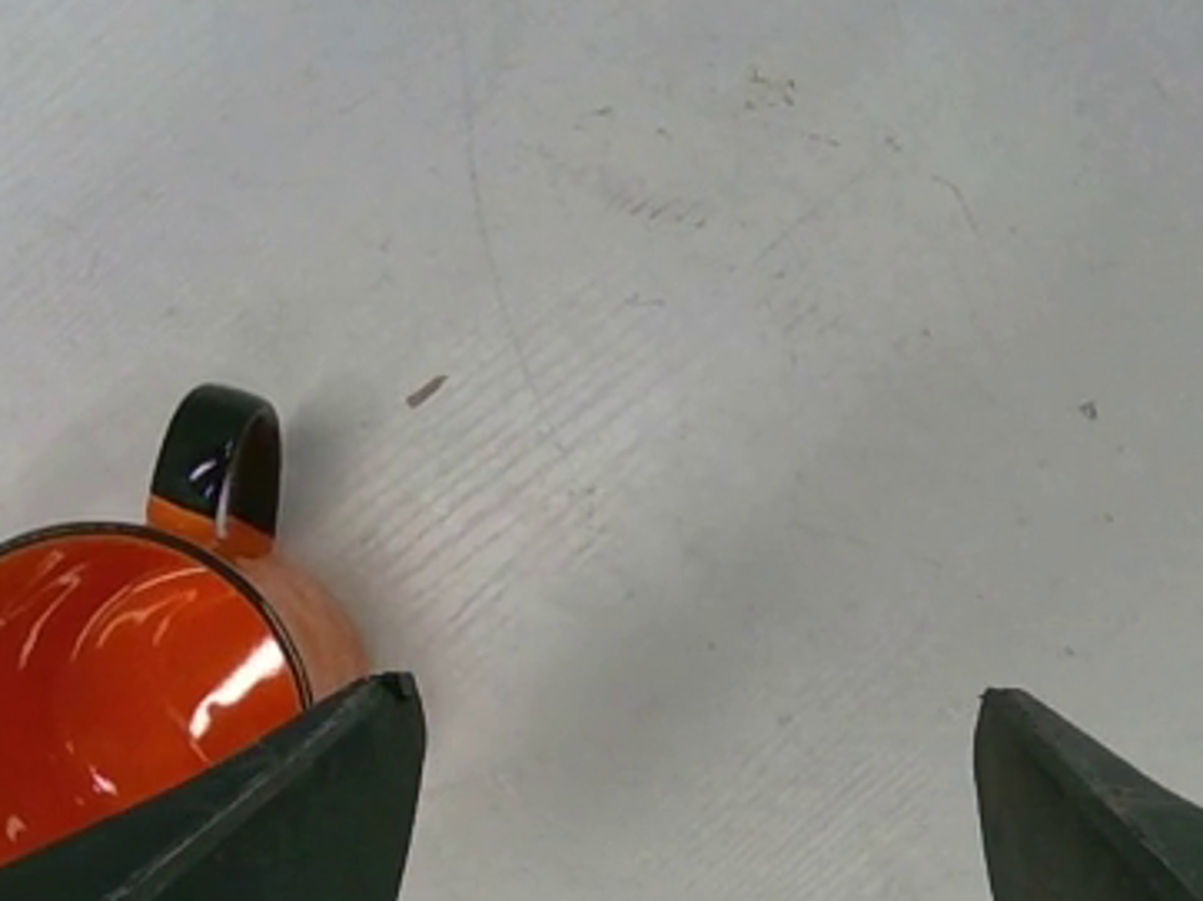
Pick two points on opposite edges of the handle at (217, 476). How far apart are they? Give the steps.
Actual span ≈ 3.5 cm
Edges: (206, 547), (232, 390)
Apparent span = √((232 − 206)² + (547 − 390)²) = 159 px
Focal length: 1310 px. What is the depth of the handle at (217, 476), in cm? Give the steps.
Distance from the camera = focal length × actual span ÷ apparent span = 1310 × 3.5 ÷ 159 = 28.8 cm
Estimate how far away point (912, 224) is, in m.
0.36
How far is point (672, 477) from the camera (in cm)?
35.8
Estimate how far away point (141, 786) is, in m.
0.34
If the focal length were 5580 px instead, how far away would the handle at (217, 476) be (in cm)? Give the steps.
Distance from the camera = focal length × actual span ÷ apparent span = 5580 × 3.5 ÷ 159 = 122.8 cm
